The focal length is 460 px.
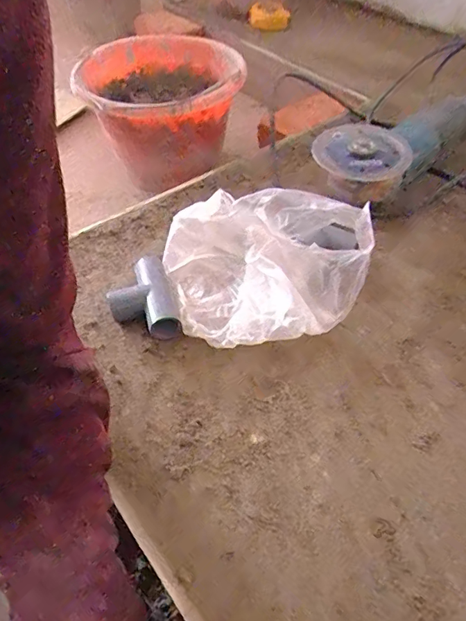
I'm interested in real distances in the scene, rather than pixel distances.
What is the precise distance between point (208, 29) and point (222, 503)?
0.88 metres

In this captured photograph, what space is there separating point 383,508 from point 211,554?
0.12 metres

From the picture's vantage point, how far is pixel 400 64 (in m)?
0.70

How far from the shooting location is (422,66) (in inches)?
26.49

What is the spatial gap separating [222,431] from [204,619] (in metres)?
0.12

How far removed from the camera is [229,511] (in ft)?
1.03

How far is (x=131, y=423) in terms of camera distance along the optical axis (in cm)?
36.1

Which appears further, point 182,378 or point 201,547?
point 182,378

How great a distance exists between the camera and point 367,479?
12.78 inches

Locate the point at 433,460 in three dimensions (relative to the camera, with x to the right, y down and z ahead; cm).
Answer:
(14.5, 10.9, 33.1)

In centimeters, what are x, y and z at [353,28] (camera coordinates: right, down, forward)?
(21.9, -51.3, 83.3)

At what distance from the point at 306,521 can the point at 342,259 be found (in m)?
0.20

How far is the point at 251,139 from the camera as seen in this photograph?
807 mm

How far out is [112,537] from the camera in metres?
0.32

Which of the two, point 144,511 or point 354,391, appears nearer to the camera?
point 144,511

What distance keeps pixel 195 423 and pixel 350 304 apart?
162 millimetres

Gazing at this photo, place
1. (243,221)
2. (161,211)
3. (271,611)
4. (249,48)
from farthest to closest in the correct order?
(249,48)
(161,211)
(243,221)
(271,611)

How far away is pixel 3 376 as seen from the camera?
294mm

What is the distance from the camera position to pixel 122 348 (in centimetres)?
40.3

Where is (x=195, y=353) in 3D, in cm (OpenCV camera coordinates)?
(-3.2, 3.7, 39.3)

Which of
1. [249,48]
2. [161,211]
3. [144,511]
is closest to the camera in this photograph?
[144,511]

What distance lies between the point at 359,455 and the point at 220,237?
0.23 metres

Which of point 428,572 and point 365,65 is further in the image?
point 365,65
